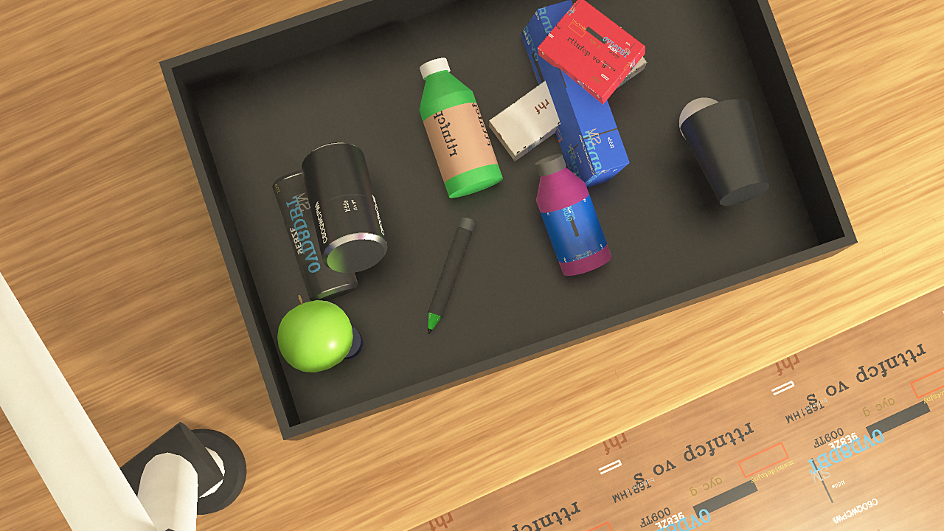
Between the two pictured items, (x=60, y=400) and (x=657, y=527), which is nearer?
(x=60, y=400)

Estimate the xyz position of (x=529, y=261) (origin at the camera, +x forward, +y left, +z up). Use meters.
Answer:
(1.774, -0.061, 0.004)

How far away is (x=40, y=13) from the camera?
1.811 m

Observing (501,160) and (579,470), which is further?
(579,470)

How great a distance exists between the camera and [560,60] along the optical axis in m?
1.690

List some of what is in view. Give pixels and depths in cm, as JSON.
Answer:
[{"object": "box", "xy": [575, 109], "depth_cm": 170.1}]

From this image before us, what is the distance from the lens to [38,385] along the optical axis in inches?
48.76

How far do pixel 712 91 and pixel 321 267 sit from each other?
0.460m

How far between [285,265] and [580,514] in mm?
769

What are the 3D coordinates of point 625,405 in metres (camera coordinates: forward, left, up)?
(1.760, -0.161, -0.147)

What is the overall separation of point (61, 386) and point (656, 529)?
4.202ft

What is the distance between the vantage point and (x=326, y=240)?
5.396 feet

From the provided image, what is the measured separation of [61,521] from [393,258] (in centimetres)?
44.4

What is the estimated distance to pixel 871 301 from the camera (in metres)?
1.770

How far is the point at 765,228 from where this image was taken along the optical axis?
1.776 meters

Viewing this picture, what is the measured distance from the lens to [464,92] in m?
1.742

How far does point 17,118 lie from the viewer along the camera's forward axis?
5.901 ft
